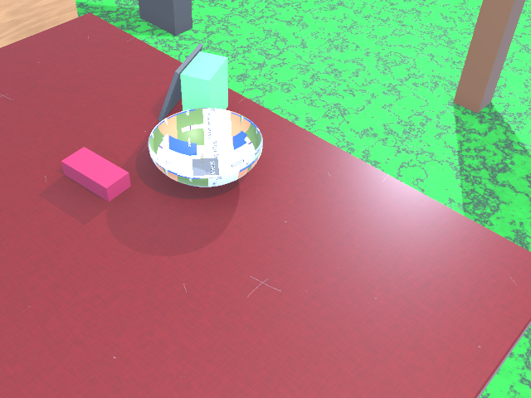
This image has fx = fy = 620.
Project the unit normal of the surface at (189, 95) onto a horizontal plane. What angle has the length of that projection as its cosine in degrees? 0 degrees.
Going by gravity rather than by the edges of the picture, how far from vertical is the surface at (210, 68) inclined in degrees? 90 degrees.
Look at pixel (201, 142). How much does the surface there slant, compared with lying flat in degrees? 31 degrees.
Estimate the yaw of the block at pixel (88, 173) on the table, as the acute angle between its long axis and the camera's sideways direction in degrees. 37 degrees.
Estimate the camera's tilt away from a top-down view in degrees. 47 degrees.
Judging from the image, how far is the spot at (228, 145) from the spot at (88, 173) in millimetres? 183 mm.
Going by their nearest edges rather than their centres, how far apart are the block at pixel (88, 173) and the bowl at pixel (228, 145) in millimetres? 33 mm.
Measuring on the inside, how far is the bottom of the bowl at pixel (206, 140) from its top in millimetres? 41 mm.
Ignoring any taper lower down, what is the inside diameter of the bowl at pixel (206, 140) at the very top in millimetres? 139 mm.
